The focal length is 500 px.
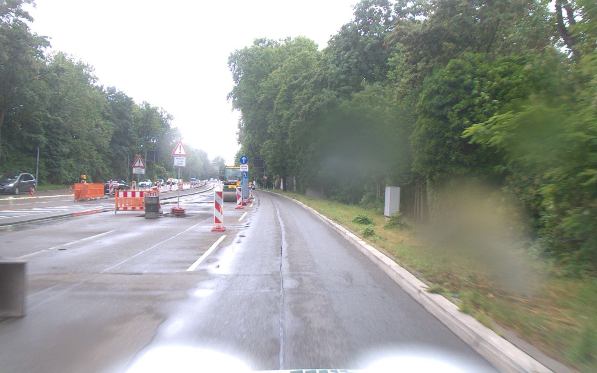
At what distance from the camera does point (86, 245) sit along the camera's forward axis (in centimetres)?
1182

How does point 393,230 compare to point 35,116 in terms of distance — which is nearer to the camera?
point 393,230

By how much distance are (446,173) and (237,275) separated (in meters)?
8.98

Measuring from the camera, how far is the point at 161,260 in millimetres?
9796

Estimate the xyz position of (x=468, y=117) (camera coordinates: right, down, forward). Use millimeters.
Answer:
(4651, -1773, 14183)

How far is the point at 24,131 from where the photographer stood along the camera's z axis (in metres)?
48.9

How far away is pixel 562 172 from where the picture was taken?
850cm

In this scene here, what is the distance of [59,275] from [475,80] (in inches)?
454

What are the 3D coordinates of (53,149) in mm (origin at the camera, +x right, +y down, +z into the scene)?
(-27572, -3555, 55410)

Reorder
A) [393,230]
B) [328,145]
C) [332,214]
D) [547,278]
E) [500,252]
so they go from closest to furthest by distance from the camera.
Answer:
[547,278] → [500,252] → [393,230] → [332,214] → [328,145]

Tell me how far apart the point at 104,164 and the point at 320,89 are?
42151 millimetres

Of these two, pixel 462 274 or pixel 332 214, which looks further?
pixel 332 214

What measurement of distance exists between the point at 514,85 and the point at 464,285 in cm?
849

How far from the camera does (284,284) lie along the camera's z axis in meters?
7.78

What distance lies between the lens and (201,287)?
292 inches

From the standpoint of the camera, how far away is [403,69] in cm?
2149

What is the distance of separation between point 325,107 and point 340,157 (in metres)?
12.1

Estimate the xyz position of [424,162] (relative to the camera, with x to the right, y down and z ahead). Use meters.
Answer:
(3.86, -0.63, 15.95)

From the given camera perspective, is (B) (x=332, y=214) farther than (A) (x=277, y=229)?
Yes

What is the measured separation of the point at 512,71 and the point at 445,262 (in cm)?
769

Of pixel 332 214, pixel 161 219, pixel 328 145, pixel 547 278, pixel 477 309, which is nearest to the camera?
pixel 477 309

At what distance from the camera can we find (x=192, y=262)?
31.6 feet

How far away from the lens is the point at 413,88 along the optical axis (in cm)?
2180
